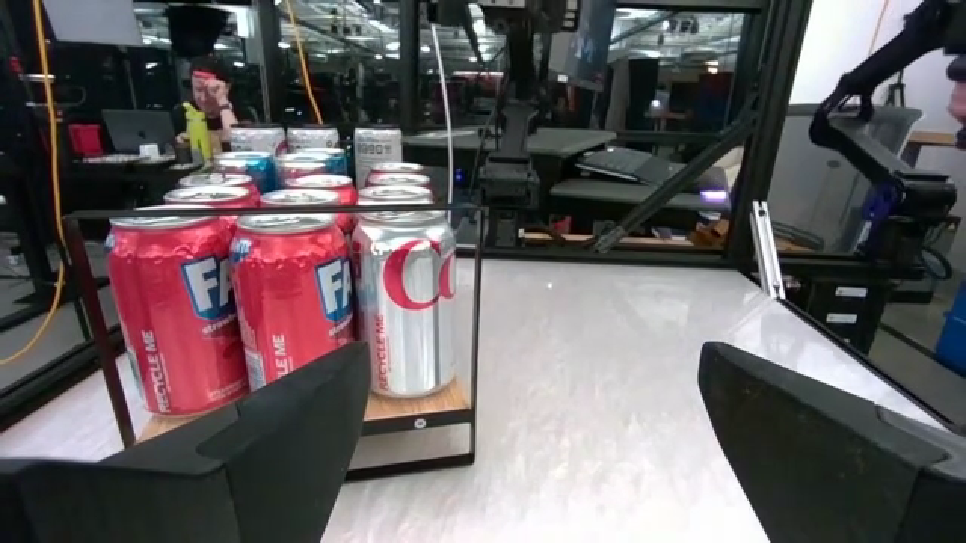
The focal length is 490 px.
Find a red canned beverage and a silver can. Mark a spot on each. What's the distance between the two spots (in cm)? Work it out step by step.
Red canned beverage: at (290, 249), depth ≈ 25.9 cm
Silver can: at (403, 240), depth ≈ 28.2 cm
Difference in the image plane ≈ 5.7 cm
Depth difference = 28.2 − 25.9 = 2.3 cm
Distance = √(difference in the image plane² + depth difference²) = √(5.7² + 2.3²) = 6.1 cm
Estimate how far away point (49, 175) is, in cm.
201.3
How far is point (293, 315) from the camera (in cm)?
26.8
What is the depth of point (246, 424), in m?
0.067
